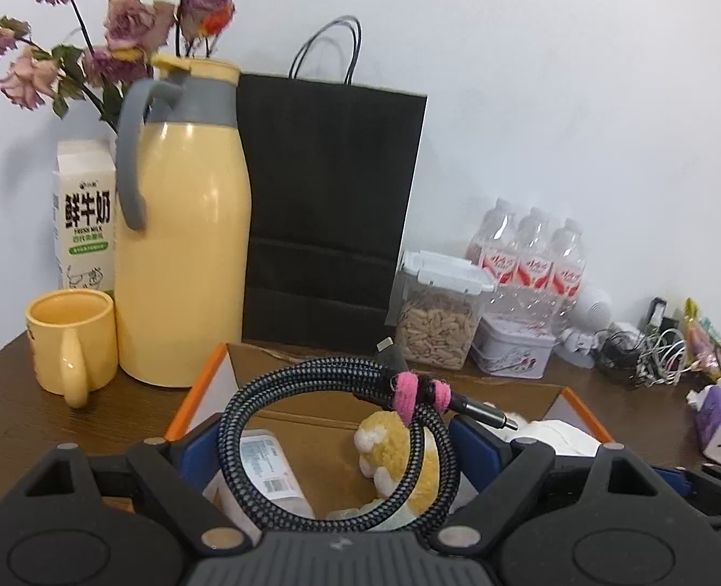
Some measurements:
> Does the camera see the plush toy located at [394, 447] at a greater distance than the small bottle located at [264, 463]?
Yes
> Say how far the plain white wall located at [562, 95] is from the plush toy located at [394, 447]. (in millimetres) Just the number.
577
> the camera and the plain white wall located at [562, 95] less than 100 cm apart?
Yes
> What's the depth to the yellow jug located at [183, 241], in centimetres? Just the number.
31.9
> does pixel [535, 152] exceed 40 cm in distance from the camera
Yes
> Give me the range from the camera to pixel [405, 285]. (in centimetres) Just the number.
47.9
